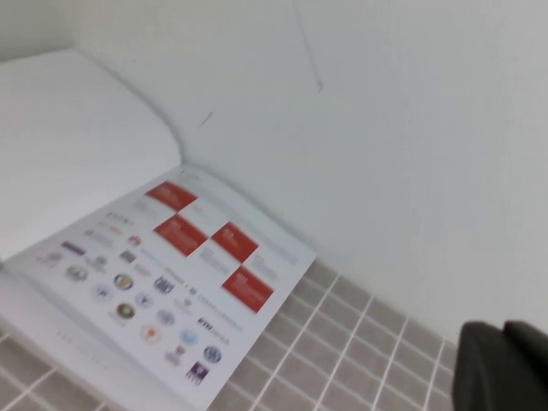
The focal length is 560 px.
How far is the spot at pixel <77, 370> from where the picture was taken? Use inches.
~17.1 in.

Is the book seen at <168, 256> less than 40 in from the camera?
Yes.

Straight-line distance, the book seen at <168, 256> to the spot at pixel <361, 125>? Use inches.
~9.7 in.

